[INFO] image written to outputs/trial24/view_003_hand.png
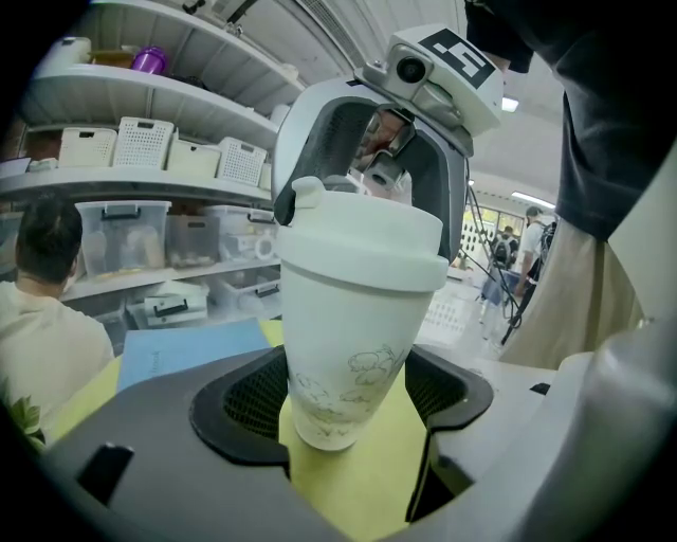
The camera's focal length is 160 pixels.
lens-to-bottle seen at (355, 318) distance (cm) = 6.1
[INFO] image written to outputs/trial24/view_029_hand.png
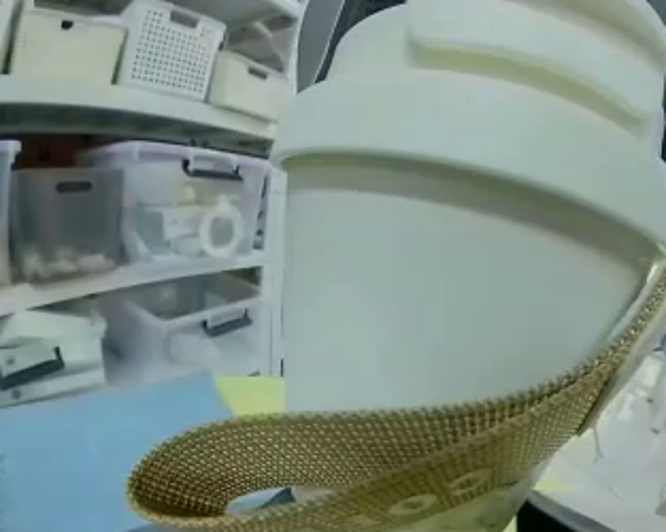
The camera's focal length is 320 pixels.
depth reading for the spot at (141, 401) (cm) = 21.5
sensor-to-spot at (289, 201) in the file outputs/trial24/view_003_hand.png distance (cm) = 7.1
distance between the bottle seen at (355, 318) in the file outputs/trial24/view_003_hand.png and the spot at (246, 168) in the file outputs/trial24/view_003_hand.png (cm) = 100.5
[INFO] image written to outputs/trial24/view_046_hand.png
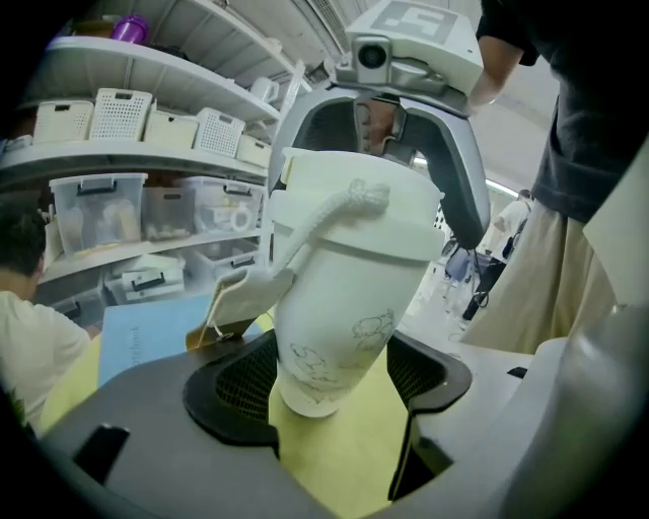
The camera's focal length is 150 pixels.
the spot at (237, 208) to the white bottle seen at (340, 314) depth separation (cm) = 73.1
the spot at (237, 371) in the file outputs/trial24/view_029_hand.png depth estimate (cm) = 120.0
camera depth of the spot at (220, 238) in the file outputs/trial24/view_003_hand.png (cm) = 68.0
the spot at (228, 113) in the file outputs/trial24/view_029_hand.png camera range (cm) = 93.8
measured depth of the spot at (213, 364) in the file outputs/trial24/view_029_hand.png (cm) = 111.0
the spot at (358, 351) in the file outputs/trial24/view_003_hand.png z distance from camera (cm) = 6.7
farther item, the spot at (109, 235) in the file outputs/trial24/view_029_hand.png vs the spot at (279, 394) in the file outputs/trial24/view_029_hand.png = spot at (109, 235) in the file outputs/trial24/view_029_hand.png
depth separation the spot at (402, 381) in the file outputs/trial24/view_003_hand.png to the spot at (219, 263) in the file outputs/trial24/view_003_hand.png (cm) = 50.6
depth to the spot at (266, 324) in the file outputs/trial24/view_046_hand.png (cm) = 21.5
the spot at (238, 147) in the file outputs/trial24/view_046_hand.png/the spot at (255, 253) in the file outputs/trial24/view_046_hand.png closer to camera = spot at (238, 147) in the file outputs/trial24/view_046_hand.png
